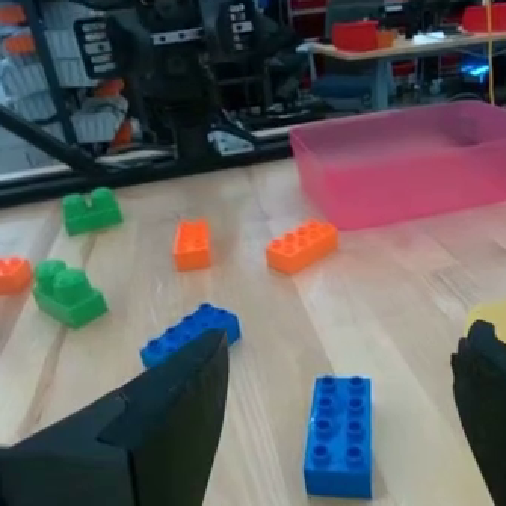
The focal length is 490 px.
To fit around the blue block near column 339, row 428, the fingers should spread 1.2in.
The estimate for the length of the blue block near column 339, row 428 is 2.5in.
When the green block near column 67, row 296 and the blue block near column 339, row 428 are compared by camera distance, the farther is the green block.
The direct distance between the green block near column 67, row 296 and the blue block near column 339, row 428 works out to 9.5in.
